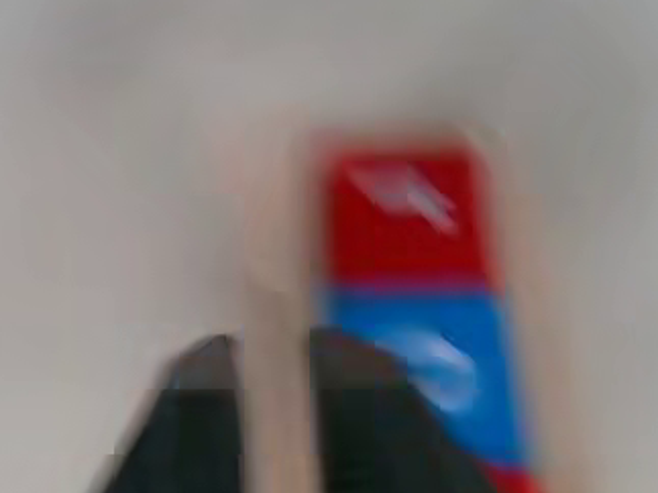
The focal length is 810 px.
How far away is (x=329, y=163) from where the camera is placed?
0.16 m

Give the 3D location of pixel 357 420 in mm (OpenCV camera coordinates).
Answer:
(2, 16, 73)

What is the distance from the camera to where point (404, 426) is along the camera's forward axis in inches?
2.84

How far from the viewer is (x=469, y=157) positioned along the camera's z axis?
155mm

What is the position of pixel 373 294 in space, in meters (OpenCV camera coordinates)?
(0.007, 0.008, 0.140)

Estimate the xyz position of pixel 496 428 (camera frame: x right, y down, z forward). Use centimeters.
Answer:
(2.6, 2.9, 12.9)

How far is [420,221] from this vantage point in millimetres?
147

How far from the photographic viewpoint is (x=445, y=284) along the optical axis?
14.1 cm

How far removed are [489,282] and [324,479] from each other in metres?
0.07

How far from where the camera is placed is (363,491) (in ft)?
0.23

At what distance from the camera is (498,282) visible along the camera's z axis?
0.473 feet

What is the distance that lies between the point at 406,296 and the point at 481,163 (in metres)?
0.03

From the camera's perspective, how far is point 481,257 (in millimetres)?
144

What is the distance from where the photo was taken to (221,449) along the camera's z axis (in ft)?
0.23
